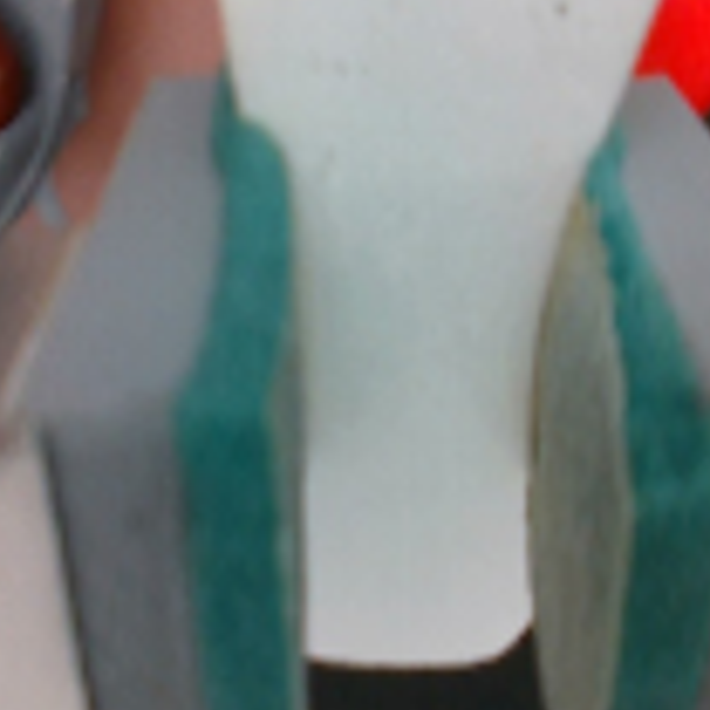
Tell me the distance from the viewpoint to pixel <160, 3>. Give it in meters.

0.250 m.

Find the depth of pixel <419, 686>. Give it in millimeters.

Close to 335 mm.

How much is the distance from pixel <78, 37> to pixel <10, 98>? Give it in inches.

Just about 1.4 in.

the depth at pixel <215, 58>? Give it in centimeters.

That's 25.6 cm.

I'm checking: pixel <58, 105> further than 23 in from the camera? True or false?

False.

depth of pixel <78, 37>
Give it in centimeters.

Pixel <78, 37> sits about 23.4 cm away.

